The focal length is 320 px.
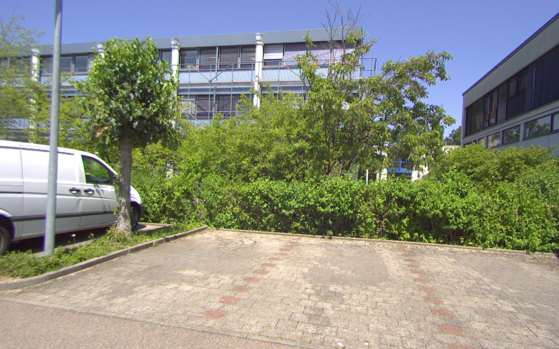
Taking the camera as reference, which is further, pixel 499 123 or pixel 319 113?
pixel 499 123

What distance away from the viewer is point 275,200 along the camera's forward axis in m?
8.42

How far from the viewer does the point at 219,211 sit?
9129 mm

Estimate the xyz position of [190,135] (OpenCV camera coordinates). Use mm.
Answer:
(-3061, -1294, 11030)

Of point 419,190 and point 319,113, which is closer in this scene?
point 419,190

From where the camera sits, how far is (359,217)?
7976 mm

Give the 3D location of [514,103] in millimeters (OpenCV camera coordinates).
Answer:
(14202, -4097, 19260)

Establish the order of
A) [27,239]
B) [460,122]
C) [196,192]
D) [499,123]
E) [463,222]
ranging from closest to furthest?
1. [27,239]
2. [463,222]
3. [196,192]
4. [499,123]
5. [460,122]

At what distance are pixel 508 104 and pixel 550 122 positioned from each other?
16.6ft

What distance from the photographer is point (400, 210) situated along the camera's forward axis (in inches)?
296

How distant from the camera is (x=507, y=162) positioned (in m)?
13.1

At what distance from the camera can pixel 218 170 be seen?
36.1 ft

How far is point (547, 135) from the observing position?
1555cm

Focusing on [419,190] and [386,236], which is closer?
[419,190]

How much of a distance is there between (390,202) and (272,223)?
121 inches

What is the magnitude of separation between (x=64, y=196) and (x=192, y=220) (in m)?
3.32

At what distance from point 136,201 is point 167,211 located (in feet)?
3.81

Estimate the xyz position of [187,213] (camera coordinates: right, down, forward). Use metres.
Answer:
(-2.63, 1.08, 9.18)

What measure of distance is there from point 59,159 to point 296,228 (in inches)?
213

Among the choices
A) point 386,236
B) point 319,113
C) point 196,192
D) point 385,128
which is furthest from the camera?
point 385,128

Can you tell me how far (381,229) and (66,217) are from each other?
6960 mm

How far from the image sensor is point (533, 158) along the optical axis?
43.2 ft

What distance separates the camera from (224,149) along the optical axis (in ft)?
34.5
